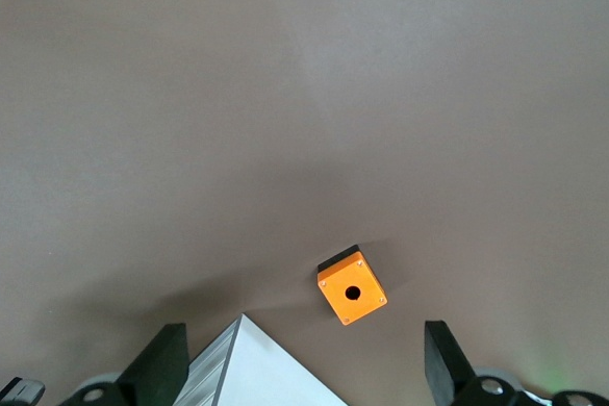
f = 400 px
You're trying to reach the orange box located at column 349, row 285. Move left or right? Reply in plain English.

To center on the orange box located at column 349, row 285, the arm must translate right.

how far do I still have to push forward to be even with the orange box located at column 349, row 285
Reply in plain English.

In the gripper's forward direction, the gap from the tips to the orange box located at column 349, row 285 measures 15.1 in.

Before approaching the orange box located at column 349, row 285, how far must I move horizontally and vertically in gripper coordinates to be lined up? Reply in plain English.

Aligning the claw with the orange box located at column 349, row 285 in the gripper's own frame takes 1.5 in to the right and 5.1 in down.

